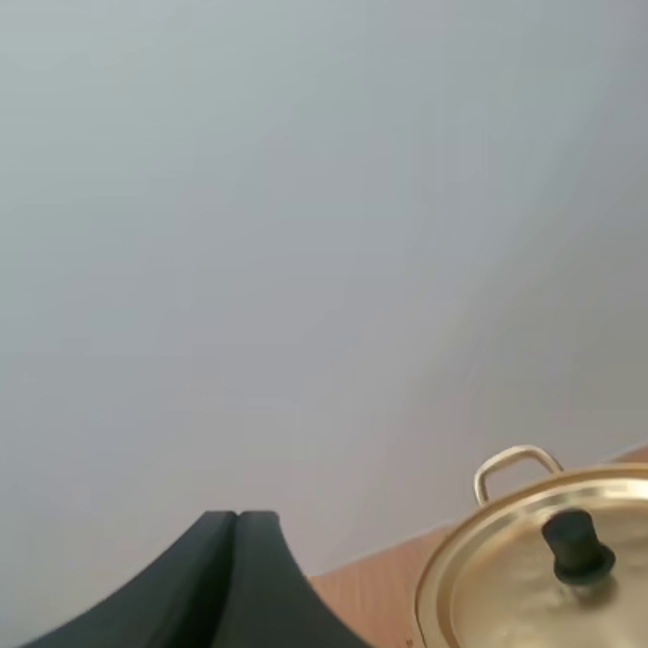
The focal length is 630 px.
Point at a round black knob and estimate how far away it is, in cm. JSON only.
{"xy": [584, 560], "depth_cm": 27.7}
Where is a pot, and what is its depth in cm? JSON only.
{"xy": [612, 612], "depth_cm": 25.8}
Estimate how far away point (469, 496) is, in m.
0.503
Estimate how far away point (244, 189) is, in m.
0.421
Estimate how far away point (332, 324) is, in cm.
45.5
